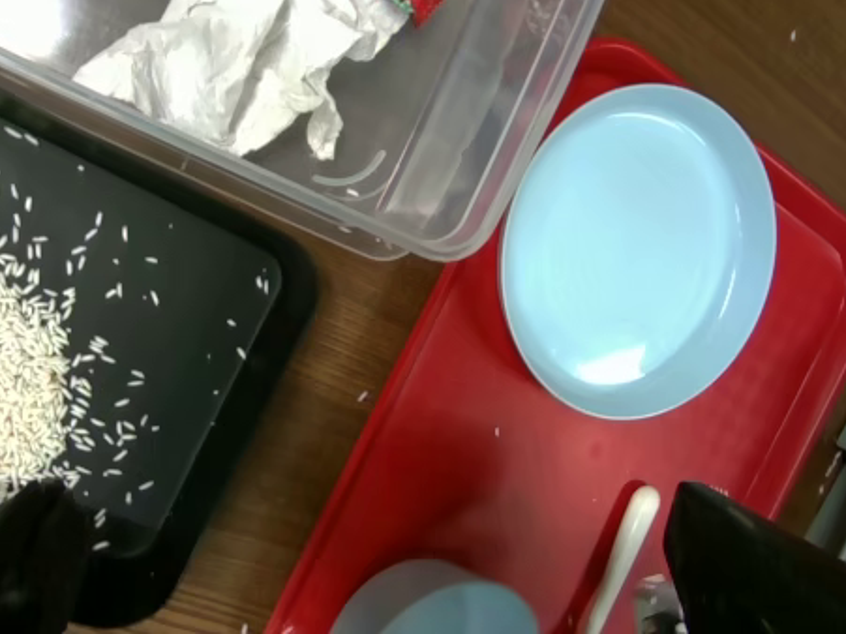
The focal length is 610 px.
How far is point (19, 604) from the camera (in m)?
0.081
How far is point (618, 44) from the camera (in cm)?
31.7
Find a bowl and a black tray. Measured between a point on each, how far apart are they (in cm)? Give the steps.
Bowl: at (640, 231), depth ≈ 35.3 cm
Black tray: at (214, 248), depth ≈ 28.4 cm
Difference across the image ≈ 23.0 cm
Depth difference = 35.3 - 28.4 = 6.9 cm
Total distance = √(difference across the image² + depth difference²) = √(23.0² + 6.9²) = 24.0 cm
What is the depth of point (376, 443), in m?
0.323
